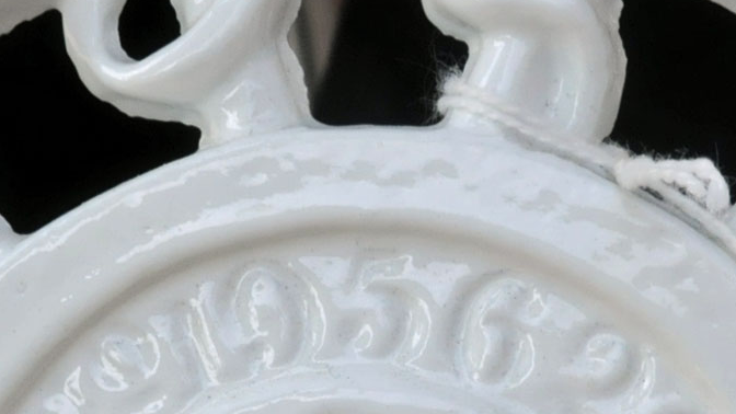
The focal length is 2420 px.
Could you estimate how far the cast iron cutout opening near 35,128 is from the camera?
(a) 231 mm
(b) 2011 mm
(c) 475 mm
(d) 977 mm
(a)
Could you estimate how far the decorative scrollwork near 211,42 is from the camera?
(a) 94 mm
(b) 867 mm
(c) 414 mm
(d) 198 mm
(d)
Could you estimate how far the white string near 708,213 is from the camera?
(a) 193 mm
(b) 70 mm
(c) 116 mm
(a)
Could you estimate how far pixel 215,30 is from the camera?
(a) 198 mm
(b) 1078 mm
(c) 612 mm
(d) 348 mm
(a)
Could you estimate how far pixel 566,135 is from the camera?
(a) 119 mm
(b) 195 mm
(b)
